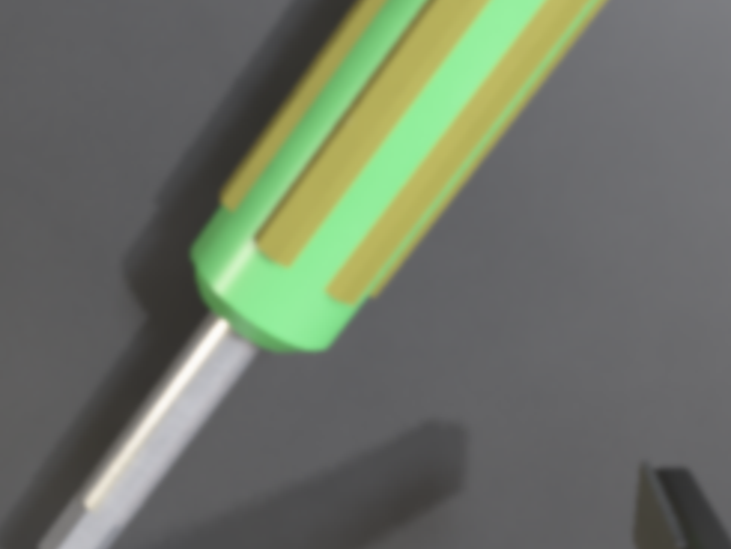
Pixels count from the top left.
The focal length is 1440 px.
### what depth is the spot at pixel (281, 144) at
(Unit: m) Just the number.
0.149

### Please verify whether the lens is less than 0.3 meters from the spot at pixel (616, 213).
yes

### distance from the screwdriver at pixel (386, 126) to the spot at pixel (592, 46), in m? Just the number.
0.030

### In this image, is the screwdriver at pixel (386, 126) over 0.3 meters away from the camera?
no

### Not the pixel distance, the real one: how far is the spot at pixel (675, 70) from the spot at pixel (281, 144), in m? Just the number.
0.045

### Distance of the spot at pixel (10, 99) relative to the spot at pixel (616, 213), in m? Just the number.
0.070

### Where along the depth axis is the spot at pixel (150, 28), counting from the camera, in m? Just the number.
0.158

